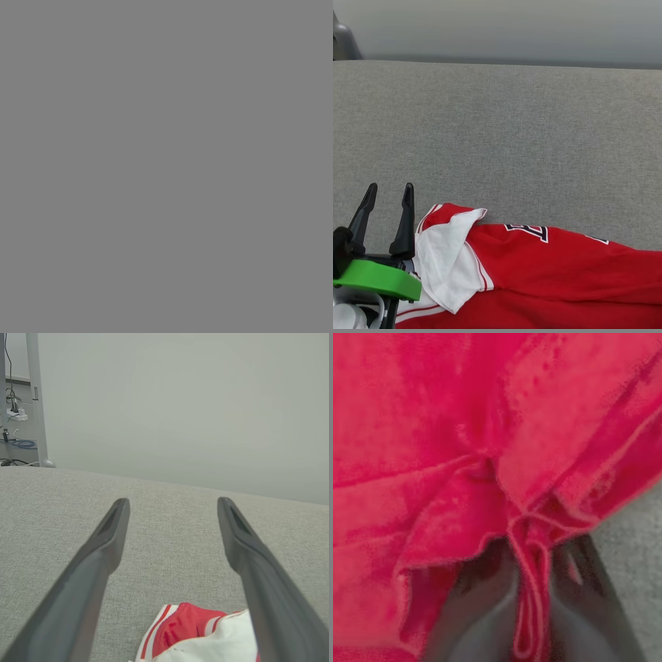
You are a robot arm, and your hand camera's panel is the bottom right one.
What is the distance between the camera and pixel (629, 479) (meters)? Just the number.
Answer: 0.087
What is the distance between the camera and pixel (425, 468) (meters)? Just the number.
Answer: 0.096
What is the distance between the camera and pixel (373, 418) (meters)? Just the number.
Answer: 0.098
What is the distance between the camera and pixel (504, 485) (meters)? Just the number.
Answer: 0.087
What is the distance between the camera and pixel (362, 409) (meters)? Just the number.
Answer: 0.098
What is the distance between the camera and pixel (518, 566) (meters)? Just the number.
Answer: 0.086
